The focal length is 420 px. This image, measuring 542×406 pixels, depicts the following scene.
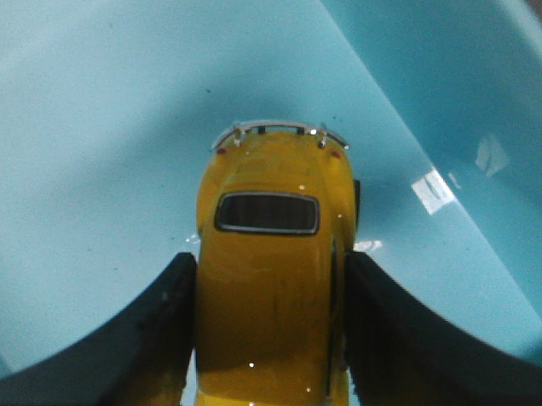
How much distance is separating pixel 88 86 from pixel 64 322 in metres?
0.11

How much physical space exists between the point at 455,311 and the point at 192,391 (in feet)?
0.47

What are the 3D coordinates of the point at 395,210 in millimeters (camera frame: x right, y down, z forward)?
(57, 3, 192)

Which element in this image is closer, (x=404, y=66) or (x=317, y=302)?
(x=317, y=302)

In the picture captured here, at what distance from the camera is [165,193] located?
19.3cm

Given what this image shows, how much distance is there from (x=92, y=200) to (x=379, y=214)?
0.13 m

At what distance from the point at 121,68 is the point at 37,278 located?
105 mm

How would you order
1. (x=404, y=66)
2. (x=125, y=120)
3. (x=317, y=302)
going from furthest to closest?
(x=125, y=120), (x=404, y=66), (x=317, y=302)

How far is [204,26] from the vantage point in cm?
18.4

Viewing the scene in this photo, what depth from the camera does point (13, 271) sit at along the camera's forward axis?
0.20 m

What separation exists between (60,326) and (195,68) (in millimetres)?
135

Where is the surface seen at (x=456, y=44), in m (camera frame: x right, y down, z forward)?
(0.061, -0.052, 0.137)

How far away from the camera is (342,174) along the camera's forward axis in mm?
113

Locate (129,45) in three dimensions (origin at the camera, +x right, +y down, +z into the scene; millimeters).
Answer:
(-63, -71, 186)

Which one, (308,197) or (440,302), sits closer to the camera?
(308,197)

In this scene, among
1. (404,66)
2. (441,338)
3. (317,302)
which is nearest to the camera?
(441,338)

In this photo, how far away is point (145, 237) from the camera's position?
0.20 metres

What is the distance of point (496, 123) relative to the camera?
0.14 m

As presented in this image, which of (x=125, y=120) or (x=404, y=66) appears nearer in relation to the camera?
(x=404, y=66)

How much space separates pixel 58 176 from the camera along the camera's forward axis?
194mm

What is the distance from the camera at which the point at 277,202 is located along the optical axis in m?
0.10

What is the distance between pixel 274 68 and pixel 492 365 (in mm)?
152

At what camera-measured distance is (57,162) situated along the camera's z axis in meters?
0.19
